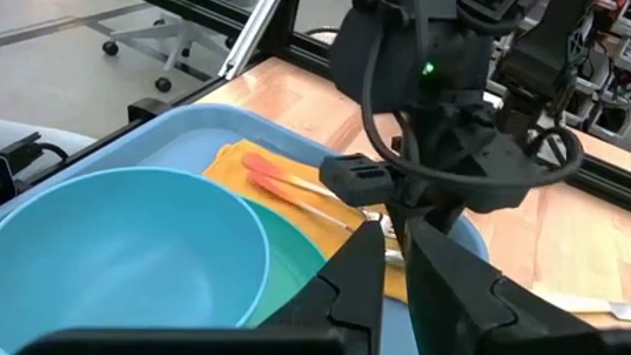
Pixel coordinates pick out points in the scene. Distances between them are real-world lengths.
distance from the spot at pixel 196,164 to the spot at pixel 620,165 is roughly 58.6 centimetres
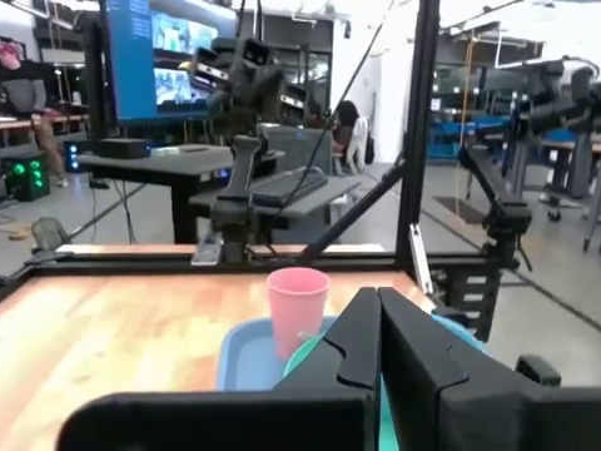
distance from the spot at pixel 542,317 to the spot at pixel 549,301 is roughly 26.9 centimetres
